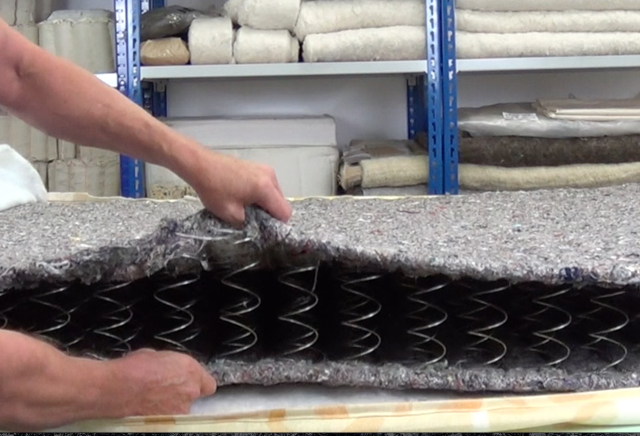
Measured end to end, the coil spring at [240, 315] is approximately 0.14m.
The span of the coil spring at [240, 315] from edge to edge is 0.06m.
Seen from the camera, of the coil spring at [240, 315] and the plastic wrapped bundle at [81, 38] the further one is the plastic wrapped bundle.
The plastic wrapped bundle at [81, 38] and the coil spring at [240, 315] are 1.46m apart.
